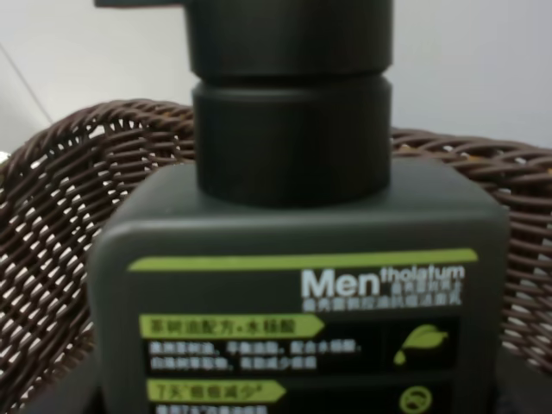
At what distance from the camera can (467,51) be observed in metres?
0.425

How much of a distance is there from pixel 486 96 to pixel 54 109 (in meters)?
0.488

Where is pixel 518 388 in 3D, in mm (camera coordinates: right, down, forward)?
(47, 34, 100)

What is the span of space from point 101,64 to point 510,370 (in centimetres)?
57.2

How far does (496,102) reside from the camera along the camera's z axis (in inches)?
17.12

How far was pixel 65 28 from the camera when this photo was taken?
0.574 m

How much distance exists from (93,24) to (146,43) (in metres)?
0.060

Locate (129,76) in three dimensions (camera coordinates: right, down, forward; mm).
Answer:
(-161, -150, 583)

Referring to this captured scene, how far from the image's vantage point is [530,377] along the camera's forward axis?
4.02 inches

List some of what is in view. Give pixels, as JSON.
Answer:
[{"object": "bottle", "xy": [302, 285]}]

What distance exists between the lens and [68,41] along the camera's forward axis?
58.2 cm

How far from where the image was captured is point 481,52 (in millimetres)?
422

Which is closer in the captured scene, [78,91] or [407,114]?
[407,114]

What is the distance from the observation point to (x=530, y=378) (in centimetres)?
10.2

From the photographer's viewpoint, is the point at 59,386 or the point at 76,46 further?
the point at 76,46

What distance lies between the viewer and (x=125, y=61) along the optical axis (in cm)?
57.6

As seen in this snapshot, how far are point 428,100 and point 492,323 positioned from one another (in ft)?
1.304

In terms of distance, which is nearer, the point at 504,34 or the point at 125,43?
the point at 504,34
